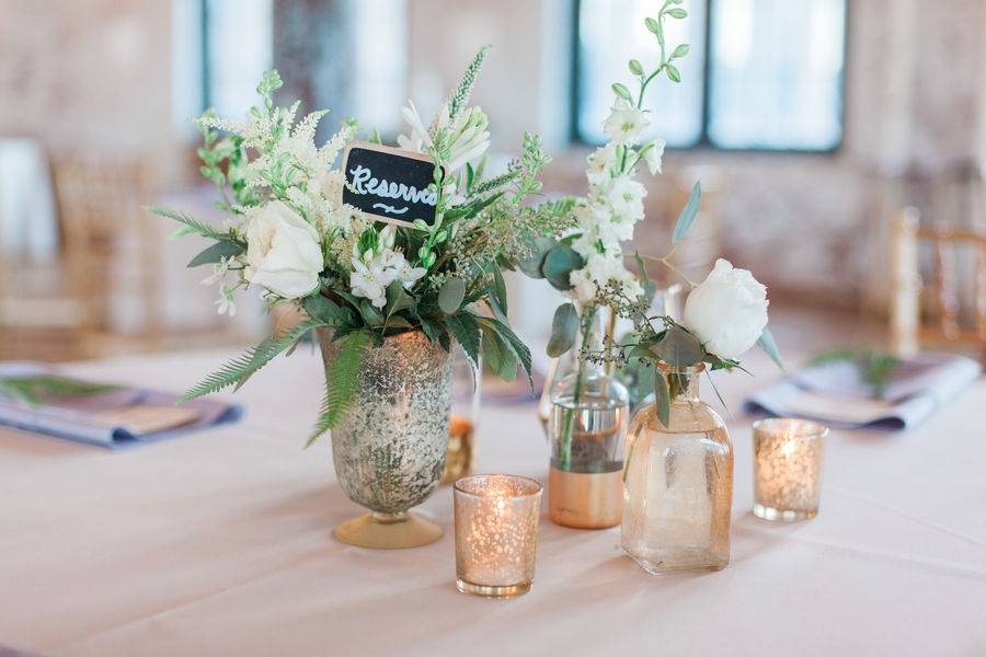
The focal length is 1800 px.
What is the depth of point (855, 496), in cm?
122.4
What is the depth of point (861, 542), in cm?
112.3
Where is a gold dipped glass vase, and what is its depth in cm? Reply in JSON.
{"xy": [677, 483], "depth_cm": 106.3}
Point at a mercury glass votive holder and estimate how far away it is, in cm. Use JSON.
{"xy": [496, 533], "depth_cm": 100.4}
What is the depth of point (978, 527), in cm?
115.5
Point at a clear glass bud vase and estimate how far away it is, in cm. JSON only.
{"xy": [587, 442], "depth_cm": 113.6}
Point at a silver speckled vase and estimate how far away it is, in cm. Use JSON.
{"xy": [393, 438], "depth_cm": 108.3}
